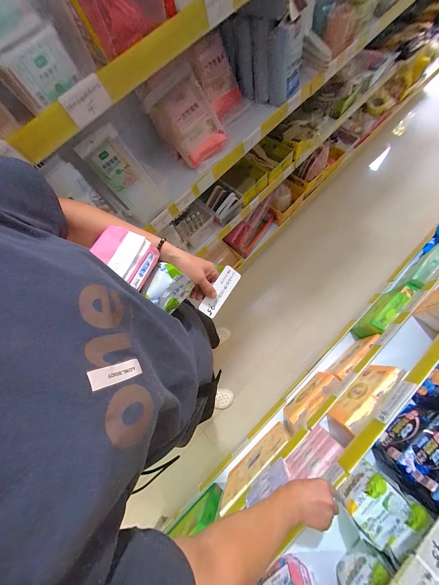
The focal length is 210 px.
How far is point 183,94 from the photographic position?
59.3 centimetres

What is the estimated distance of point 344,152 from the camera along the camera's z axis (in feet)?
4.783

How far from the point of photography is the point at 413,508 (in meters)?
0.378

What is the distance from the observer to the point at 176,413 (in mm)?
296

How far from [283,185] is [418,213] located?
1.281 metres

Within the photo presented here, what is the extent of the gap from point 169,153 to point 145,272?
2.352 feet

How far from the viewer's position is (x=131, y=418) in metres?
0.181

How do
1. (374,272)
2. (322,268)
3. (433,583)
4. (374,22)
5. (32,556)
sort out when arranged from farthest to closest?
1. (322,268)
2. (374,272)
3. (374,22)
4. (433,583)
5. (32,556)

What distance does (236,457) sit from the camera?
40.09 inches

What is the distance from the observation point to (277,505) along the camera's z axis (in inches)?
13.65

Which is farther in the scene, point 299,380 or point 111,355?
point 299,380

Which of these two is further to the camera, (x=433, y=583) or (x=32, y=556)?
(x=433, y=583)

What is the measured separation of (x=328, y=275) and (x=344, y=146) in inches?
42.14

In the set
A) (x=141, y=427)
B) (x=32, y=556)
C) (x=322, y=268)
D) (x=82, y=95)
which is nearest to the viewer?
(x=32, y=556)

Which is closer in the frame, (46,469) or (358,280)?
(46,469)

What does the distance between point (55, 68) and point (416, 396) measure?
3.061 feet

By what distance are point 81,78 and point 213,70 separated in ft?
1.684

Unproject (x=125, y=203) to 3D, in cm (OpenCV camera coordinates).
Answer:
(-28.2, -26.7, 61.9)

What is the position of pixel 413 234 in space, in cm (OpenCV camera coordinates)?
(159.8, -47.6, 170.1)

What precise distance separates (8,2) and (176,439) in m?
0.668

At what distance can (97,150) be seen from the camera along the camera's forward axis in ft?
1.919

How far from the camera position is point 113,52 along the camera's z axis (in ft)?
1.194

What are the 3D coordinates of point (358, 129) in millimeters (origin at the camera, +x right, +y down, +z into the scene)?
(1015, -1190, 1511)
